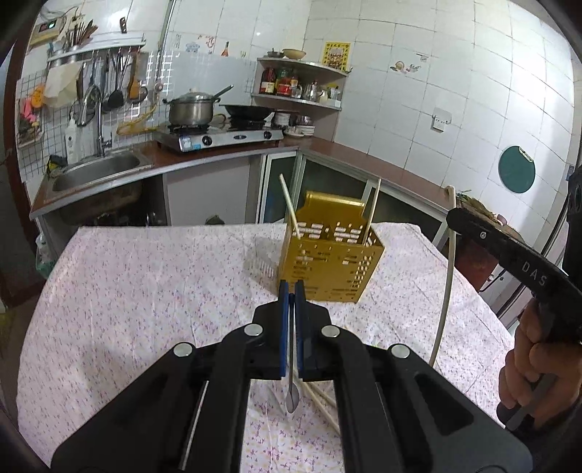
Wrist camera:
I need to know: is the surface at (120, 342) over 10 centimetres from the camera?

Yes

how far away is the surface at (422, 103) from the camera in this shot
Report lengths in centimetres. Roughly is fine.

It's about 125 centimetres away.

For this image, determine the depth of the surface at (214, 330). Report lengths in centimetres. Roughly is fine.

Close to 30 centimetres.

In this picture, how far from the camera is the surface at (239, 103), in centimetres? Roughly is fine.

About 154 centimetres.

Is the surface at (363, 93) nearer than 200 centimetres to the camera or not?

Yes

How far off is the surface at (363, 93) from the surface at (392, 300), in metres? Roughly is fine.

The distance is about 1.73 metres.

